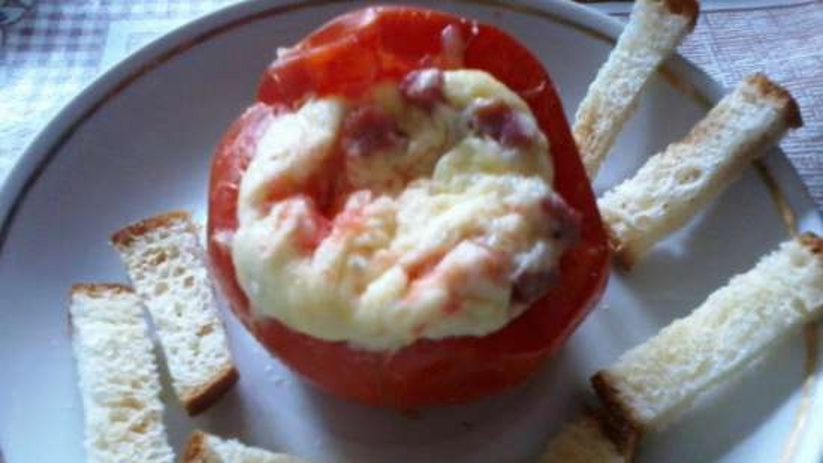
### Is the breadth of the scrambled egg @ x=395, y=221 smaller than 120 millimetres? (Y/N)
Y

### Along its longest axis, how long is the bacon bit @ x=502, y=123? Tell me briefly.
Best guess, 13 millimetres.

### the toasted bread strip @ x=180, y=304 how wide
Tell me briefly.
That'd be about 14 millimetres.

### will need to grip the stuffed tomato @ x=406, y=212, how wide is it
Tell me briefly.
Close to 78 millimetres.

